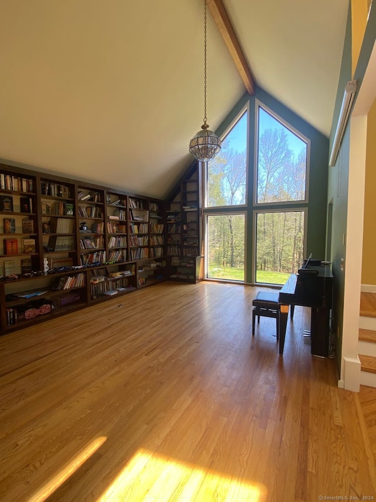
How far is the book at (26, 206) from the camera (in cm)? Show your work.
Edge pixels: (25, 197), (25, 213)
Physical size ≈ 25.8 cm
Size in the image = 213 - 197 = 16 px
Focal length ≈ 230 px
Distance = focal length · physical size / size in the image = 230 · 25.8 / 16 = 370.9 cm
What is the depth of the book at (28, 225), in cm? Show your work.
Edge pixels: (28, 218), (28, 233)
Physical size ≈ 24.8 cm
Size in the image = 233 - 218 = 15 px
Distance = focal length · physical size / size in the image = 230 · 24.8 / 15 = 380.3 cm
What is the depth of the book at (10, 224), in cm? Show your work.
Edge pixels: (9, 218), (9, 234)
Physical size ≈ 24.2 cm
Size in the image = 234 - 218 = 16 px
Distance = focal length · physical size / size in the image = 230 · 24.2 / 16 = 347.9 cm
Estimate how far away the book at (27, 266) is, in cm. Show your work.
Edge pixels: (26, 258), (26, 273)
Physical size ≈ 23.2 cm
Size in the image = 273 - 258 = 15 px
Distance = focal length · physical size / size in the image = 230 · 23.2 / 15 = 355.7 cm
